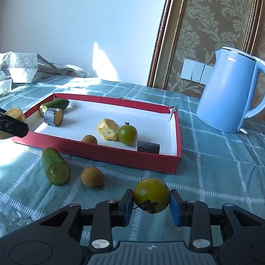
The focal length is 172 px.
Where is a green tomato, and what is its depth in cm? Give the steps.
Position in the image: (151, 191)
Opposite edges: (151, 177), (151, 214)
Apparent size = 214 - 177 = 37 px
True size ≈ 2.9 cm
Depth = focal length · true size / apparent size = 172 · 2.9 / 37 = 13.5 cm
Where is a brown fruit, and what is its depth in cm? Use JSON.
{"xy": [92, 177], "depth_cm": 20.9}
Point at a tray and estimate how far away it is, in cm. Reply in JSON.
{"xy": [98, 150], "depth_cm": 24.6}
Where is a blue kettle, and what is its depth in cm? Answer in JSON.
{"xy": [231, 91], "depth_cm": 40.4}
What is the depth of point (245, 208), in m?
0.24
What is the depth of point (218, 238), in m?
0.18
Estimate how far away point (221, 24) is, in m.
0.52
